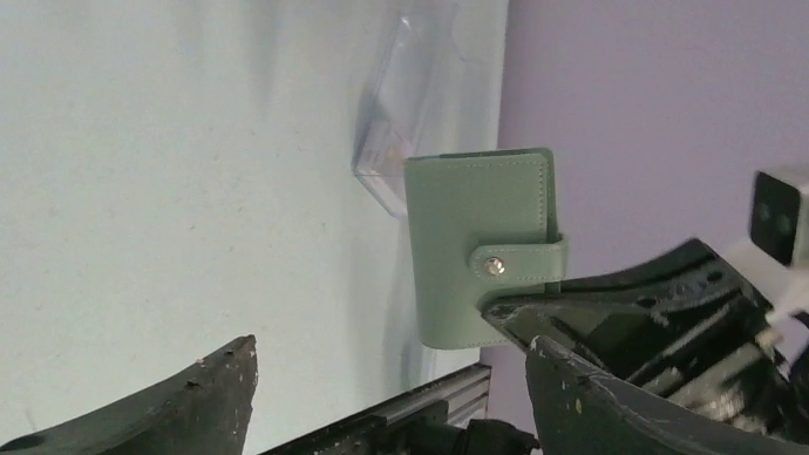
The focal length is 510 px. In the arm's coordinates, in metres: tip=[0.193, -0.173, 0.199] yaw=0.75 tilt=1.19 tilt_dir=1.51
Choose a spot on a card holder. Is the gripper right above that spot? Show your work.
Card holder: at (488, 245)
Spot straight below the gripper: (41, 289)
Offset right in the image ≈ 0.113 m
Offset up in the image ≈ 0.019 m
Image right, in the arm's axes = (cos(yaw), sin(yaw)) = (cos(0.75), sin(0.75)) = (0.732, 0.682)
Image up, in the arm's axes = (-sin(yaw), cos(yaw)) = (-0.682, 0.732)
Move = offset right × image right + offset up × image up = 0.113 × (0.732, 0.682) + 0.019 × (-0.682, 0.732) = (0.070, 0.091) m
Goal = tip + move = (0.193, -0.173) + (0.070, 0.091) = (0.263, -0.082) m
Length of the move = √(0.070² + 0.091²) = 0.115 m
Lined up (within 0.02 m)? 0.115 ≥ 0.02, so no
